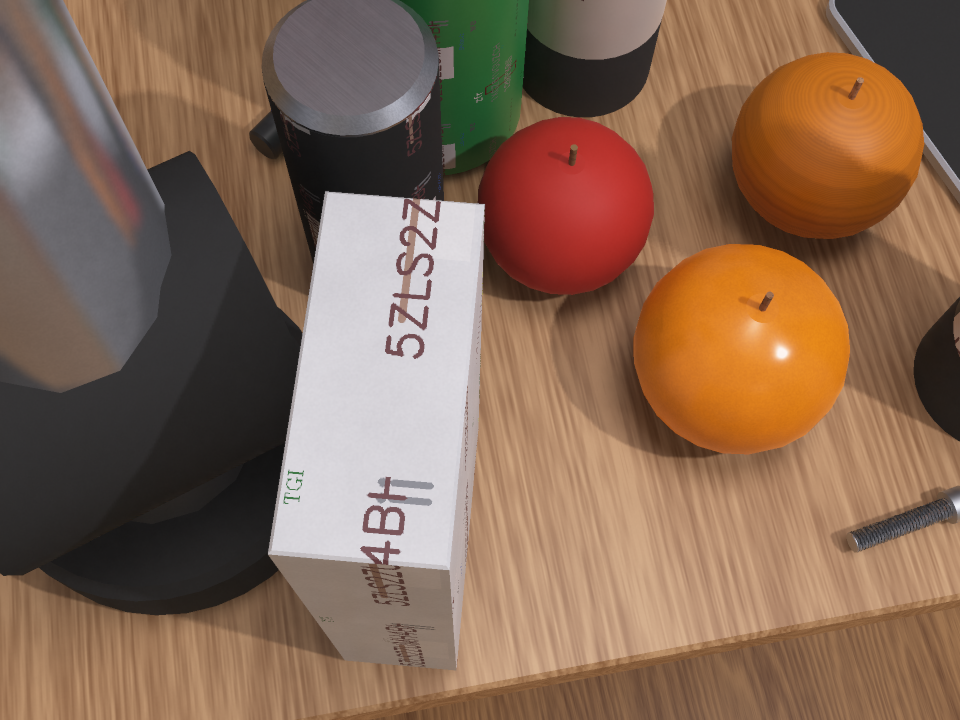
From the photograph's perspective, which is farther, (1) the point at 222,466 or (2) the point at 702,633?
(2) the point at 702,633

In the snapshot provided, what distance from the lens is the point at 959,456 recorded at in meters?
0.43

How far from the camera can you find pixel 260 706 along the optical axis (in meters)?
0.40

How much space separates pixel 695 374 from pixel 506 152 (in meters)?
0.11

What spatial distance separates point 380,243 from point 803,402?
17.6 cm

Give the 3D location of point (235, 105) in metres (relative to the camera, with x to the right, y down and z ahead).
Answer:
(-0.105, -0.109, 0.491)

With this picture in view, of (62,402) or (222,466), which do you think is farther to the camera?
(222,466)

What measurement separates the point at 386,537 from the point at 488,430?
19.0 cm

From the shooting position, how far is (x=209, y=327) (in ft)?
1.01

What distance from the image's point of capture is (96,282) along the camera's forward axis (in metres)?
0.28

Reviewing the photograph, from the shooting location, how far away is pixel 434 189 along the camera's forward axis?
391mm

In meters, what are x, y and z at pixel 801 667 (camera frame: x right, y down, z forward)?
(0.326, 0.312, 1.161)

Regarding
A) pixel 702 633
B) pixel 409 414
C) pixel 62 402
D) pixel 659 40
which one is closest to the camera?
pixel 409 414

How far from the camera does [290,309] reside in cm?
45.5

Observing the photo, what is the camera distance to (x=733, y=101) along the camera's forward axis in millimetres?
495

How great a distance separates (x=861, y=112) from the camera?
41.5 centimetres

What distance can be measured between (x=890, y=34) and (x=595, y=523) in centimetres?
25.5
